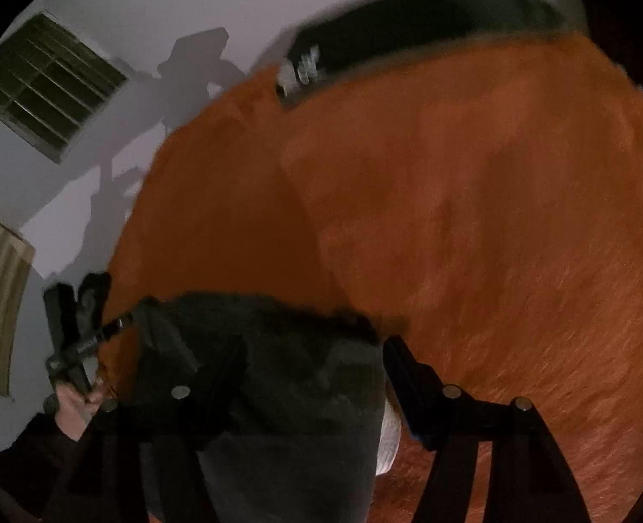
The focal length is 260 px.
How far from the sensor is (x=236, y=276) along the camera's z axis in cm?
30.7

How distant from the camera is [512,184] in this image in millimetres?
175

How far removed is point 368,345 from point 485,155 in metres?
0.204

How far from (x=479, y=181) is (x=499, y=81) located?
7.43 inches

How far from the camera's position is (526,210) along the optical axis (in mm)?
161

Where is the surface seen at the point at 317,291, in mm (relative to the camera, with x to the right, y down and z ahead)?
(-4, 28, 237)

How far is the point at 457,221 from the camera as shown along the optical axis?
19.3 centimetres

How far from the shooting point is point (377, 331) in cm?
19.0

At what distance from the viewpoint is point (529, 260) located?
0.483 ft

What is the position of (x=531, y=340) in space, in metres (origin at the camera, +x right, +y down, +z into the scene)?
(0.141, 0.051, 0.127)

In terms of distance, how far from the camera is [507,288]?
15.1 centimetres

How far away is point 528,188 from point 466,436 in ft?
0.675

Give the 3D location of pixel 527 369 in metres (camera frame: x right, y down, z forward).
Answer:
(0.136, 0.069, 0.120)

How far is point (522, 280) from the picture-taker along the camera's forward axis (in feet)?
0.480

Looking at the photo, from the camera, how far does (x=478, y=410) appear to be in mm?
68

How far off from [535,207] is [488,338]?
11.4cm

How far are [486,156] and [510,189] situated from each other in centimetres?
4.5
